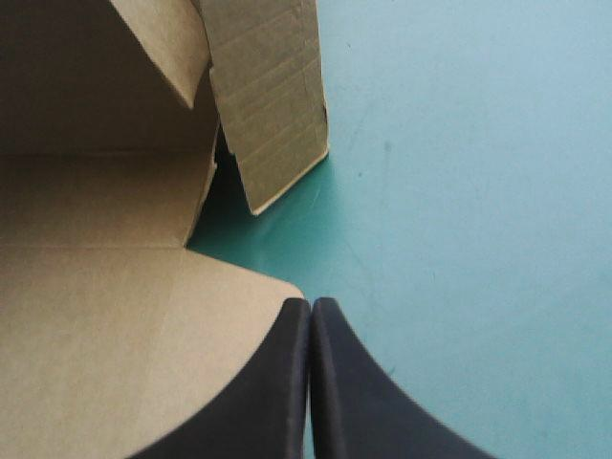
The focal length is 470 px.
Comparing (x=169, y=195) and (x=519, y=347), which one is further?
(x=169, y=195)

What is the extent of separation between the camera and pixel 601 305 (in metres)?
0.306

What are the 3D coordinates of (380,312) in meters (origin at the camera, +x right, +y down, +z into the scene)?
(0.051, 0.071, 0.319)

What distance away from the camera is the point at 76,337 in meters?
0.327

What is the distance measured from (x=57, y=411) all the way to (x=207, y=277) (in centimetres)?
12.3

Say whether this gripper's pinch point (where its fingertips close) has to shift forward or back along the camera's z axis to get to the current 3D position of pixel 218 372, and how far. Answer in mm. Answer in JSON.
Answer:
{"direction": "forward", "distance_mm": 182}

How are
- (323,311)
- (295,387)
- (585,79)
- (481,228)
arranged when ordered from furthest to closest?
1. (585,79)
2. (481,228)
3. (323,311)
4. (295,387)

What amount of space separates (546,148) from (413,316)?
0.606ft

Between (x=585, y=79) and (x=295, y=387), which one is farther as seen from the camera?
(x=585, y=79)

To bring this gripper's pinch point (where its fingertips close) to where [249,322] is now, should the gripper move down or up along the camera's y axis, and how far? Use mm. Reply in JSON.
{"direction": "down", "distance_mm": 46}

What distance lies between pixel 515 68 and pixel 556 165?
0.393 ft

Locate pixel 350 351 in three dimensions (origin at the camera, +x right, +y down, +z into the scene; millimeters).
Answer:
(9, 28, 91)

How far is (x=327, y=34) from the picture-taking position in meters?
0.507

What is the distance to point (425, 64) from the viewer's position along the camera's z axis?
0.461m

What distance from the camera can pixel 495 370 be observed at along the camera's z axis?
29.0 cm

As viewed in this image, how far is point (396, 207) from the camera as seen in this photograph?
0.366 m

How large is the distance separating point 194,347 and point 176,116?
0.588 ft

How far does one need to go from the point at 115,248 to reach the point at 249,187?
0.395ft

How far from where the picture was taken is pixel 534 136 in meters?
0.392

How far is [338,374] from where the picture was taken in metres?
0.083

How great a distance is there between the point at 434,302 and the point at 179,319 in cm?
17.5

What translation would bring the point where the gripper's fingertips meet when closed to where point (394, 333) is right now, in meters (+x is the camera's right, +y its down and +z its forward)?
(0.057, 0.050, 0.187)

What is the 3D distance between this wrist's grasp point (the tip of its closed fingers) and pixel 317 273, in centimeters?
21.9

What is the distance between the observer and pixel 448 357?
0.297 metres

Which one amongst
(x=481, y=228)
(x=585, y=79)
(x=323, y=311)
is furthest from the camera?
(x=585, y=79)

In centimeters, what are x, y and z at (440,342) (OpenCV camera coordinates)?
(8.6, 8.6, 30.3)

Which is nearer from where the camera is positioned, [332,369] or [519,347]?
[332,369]
